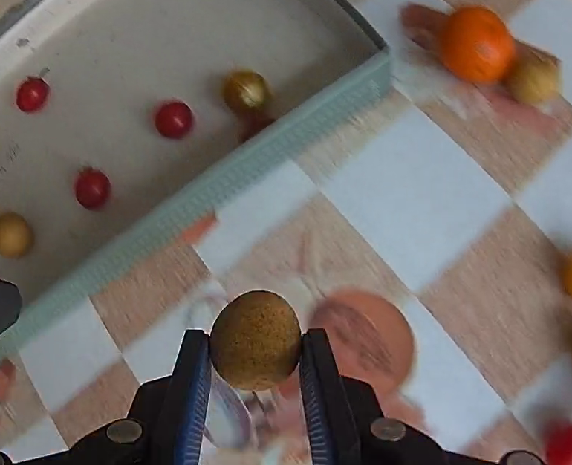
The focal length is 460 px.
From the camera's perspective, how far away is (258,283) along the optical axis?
206mm

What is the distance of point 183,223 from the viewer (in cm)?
21.3

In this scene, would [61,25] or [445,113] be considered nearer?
[445,113]

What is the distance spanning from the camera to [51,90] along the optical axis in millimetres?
266

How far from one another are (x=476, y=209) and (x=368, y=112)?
0.070 m

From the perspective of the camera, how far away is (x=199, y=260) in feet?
0.709

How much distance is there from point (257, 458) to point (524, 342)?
0.416 ft

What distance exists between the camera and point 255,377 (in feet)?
0.362

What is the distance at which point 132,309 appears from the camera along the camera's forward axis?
0.218 m

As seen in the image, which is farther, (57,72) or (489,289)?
(57,72)

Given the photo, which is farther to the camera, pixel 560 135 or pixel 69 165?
pixel 69 165

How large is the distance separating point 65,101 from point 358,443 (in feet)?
0.883

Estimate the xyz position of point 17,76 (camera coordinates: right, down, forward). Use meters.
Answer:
(-0.197, -0.116, 0.282)

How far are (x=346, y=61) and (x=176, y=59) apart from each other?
0.098 metres

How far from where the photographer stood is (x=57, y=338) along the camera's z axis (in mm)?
224

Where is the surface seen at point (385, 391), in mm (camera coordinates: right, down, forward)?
(43, 67, 182)

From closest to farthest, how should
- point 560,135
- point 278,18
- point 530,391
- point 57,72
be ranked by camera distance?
point 530,391
point 560,135
point 278,18
point 57,72

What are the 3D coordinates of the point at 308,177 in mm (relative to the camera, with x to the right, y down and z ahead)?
(11, -26, 214)

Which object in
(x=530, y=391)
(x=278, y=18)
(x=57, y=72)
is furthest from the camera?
(x=57, y=72)

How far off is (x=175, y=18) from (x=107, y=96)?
65mm

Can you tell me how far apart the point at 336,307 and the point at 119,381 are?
114mm

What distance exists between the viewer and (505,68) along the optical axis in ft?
0.607

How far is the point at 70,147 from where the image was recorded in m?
0.247
